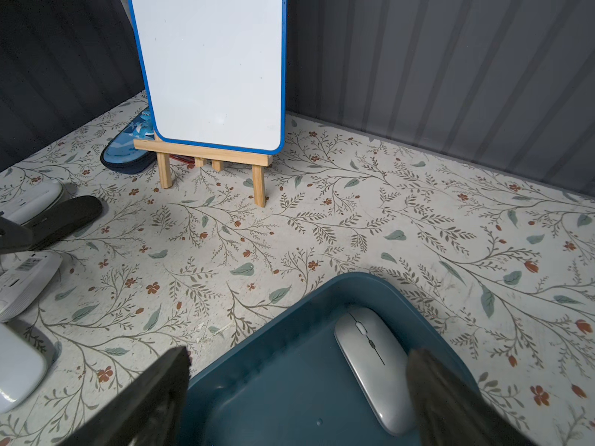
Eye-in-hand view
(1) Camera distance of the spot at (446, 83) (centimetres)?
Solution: Approx. 41.8cm
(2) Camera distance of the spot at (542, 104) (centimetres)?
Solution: Approx. 37.4cm
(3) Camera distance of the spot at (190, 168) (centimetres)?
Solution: Approx. 48.4cm
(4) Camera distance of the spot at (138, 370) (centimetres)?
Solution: Approx. 28.2cm
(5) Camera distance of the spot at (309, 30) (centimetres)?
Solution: Approx. 47.8cm
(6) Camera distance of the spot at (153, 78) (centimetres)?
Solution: Approx. 35.3cm
